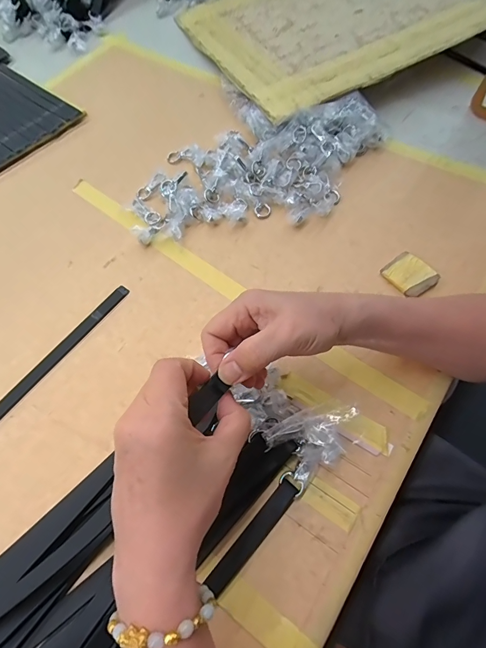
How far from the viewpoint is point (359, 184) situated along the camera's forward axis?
0.493 m

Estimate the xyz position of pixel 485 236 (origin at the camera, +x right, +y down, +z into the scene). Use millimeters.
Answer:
(317, -114, 456)

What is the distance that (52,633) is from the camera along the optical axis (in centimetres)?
27.6

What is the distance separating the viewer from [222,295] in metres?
0.420

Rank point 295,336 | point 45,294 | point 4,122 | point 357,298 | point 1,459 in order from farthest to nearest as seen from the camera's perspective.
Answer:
point 4,122 → point 45,294 → point 1,459 → point 357,298 → point 295,336

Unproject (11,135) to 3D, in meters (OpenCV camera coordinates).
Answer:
(-0.372, -0.303, 0.561)

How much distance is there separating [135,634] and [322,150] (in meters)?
0.541

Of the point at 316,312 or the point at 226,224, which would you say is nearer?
the point at 316,312

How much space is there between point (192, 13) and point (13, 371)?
2.480ft

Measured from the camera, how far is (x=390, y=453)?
32.3 centimetres

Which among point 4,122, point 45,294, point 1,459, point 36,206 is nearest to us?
point 1,459

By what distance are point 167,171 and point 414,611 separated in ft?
2.020

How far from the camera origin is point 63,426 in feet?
1.178

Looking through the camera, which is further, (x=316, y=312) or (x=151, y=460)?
(x=316, y=312)

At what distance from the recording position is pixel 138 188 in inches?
19.68

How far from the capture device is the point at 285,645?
265 mm

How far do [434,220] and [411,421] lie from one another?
27.7 centimetres

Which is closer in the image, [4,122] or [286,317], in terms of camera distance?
[286,317]

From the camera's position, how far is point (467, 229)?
1.507 feet

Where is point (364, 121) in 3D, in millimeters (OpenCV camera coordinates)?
(172, -286, 494)

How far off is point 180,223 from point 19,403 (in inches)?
10.98

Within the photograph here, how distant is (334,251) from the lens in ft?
1.453

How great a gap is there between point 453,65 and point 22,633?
0.933m
